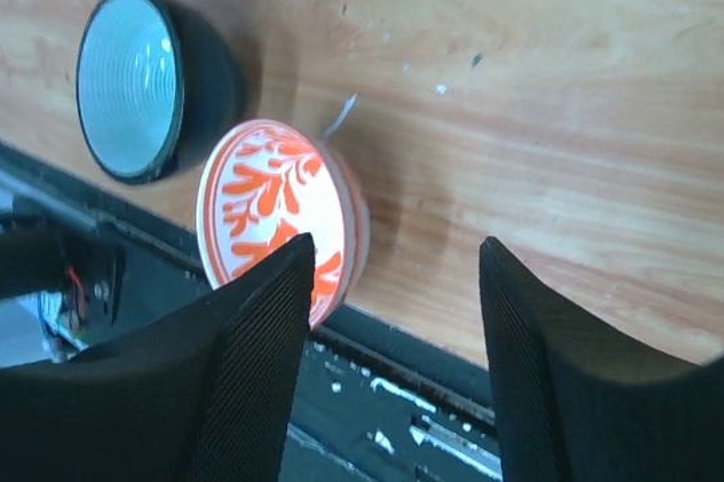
How should I move, left or right, to get my gripper in line with the orange-patterned bowl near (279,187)?
Answer: left
How much does the wrist need to advance for the fingertips to be even with the orange-patterned bowl?
Answer: roughly 0.134m
